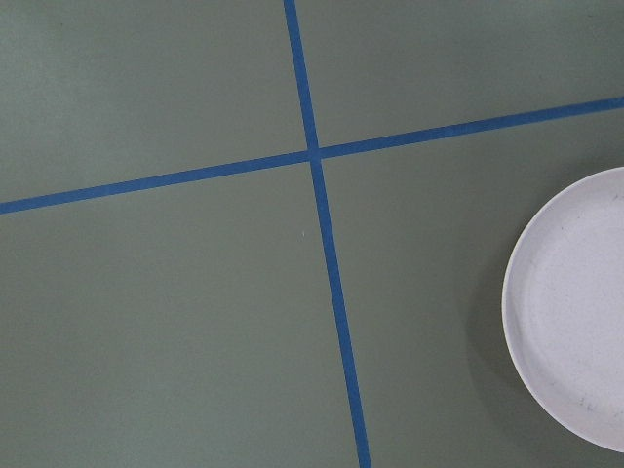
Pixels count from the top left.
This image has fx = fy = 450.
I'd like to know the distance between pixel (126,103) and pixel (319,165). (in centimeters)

18.3

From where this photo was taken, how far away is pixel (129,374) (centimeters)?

40.1

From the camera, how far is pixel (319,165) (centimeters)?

40.0

